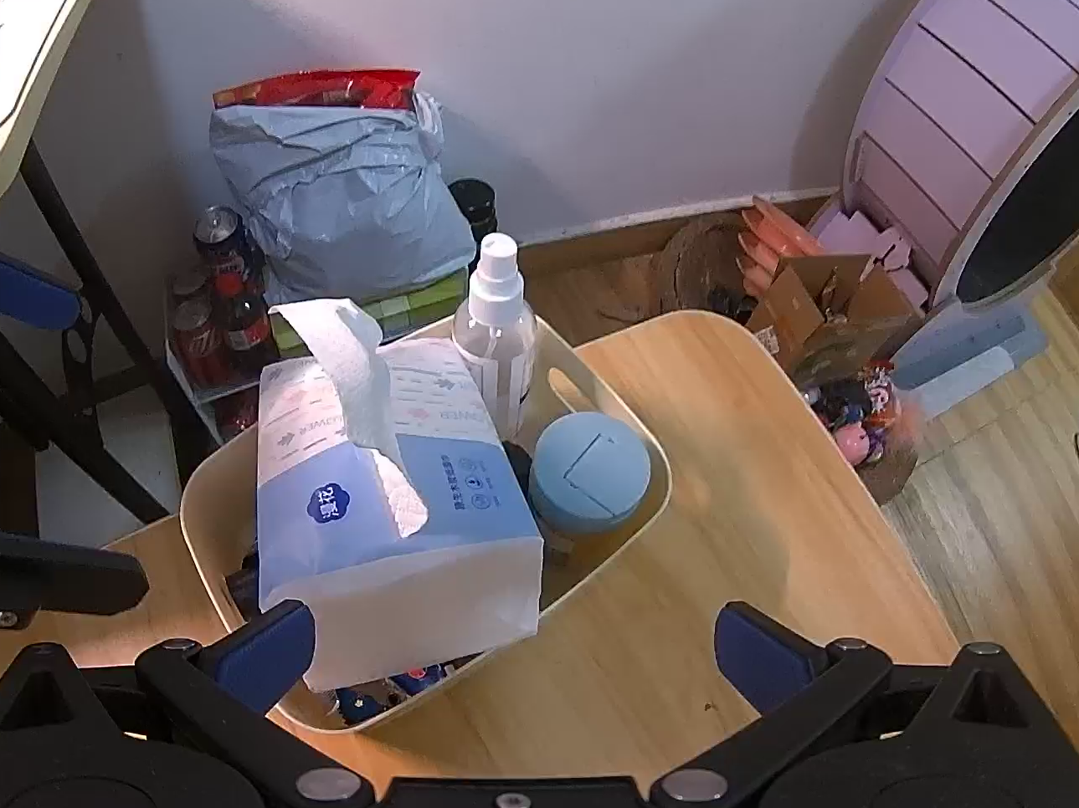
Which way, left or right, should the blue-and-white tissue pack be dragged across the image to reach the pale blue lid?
Right
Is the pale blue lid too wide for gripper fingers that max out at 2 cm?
Yes
